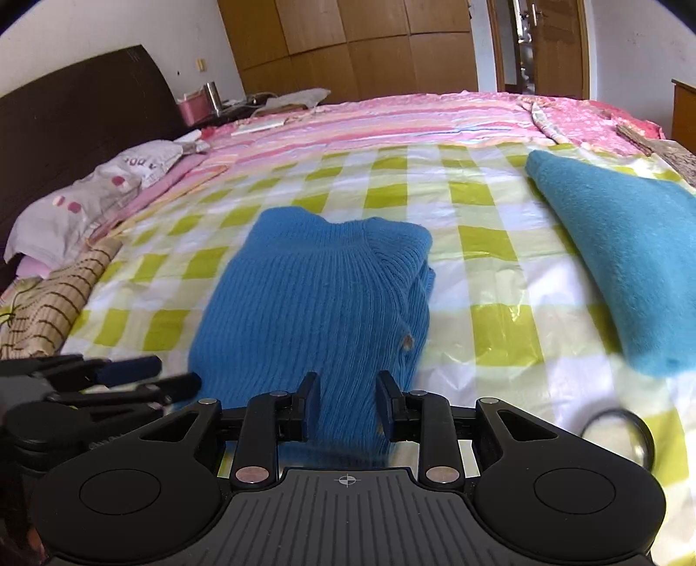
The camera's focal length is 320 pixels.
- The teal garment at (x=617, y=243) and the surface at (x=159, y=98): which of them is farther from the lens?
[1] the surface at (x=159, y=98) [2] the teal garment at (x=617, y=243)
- 1
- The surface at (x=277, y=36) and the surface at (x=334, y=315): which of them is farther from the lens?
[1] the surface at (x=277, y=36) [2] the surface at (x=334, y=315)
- 1
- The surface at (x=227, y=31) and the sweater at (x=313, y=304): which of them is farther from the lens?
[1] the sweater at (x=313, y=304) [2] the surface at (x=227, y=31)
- 2
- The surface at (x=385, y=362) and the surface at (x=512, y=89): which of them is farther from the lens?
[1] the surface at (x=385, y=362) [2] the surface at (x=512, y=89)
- 2
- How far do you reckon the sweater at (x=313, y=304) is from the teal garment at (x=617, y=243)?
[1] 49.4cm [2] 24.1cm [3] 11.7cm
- 2
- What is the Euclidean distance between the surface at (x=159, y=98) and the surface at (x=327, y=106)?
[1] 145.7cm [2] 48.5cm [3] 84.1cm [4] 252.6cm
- 3
